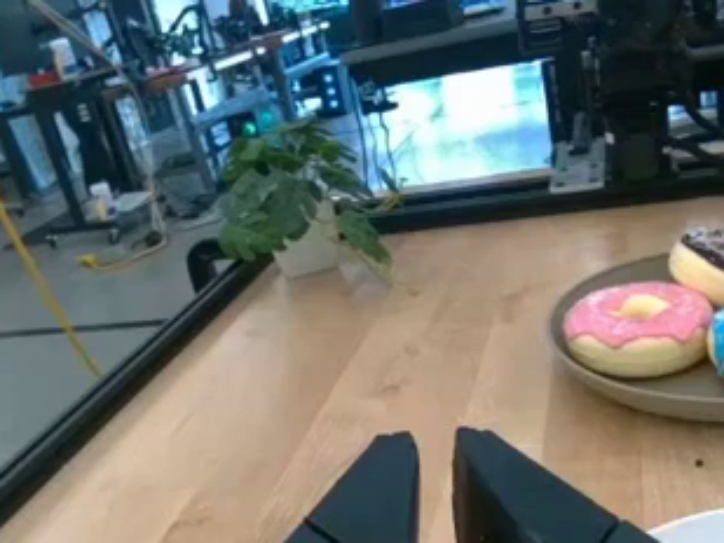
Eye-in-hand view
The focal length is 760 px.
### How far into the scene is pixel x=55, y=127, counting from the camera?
3705 mm

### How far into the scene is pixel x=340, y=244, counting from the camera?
680 mm

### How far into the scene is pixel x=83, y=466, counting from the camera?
468 mm

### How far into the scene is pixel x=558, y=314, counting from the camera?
481 mm

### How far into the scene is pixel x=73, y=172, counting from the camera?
3896 mm

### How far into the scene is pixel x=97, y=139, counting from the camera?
3792 mm

